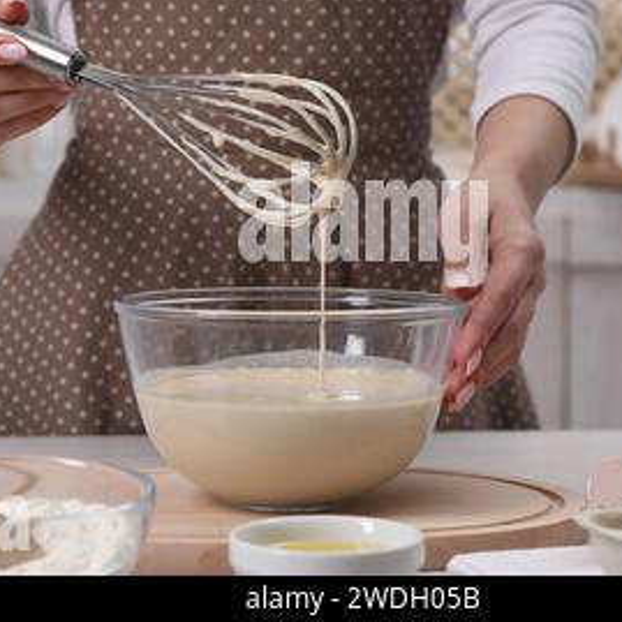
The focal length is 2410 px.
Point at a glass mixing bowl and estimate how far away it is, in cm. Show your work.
Position in the image: (287, 391)
Edges: (135, 387), (440, 387)
Span in the image = 440 - 135 = 305 px
True span ≈ 18.3 cm
Depth = focal length · true span / span in the image = 2410 · 18.3 / 305 = 144.6 cm
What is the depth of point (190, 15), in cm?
193.3
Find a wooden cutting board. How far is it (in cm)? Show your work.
Position in the image: (398, 500)
Edges: (153, 528), (579, 509)
Span in the image = √((579 - 153)² + (528 - 509)²) = 426 px
True span ≈ 25.6 cm
Depth = focal length · true span / span in the image = 2410 · 25.6 / 426 = 144.8 cm
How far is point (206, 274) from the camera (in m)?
1.934
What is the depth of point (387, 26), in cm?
195.5
